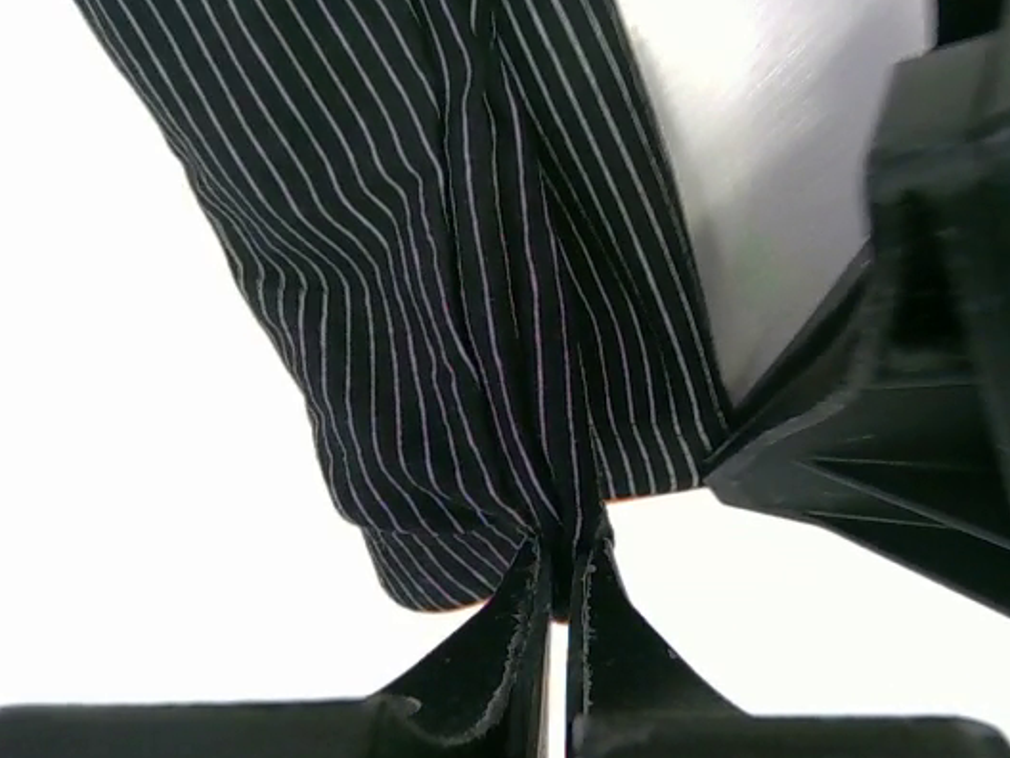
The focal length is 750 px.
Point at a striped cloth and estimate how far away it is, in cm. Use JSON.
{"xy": [417, 144], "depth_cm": 15.3}
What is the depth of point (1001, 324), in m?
0.082
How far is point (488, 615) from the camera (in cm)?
9.9
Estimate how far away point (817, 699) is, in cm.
23.6
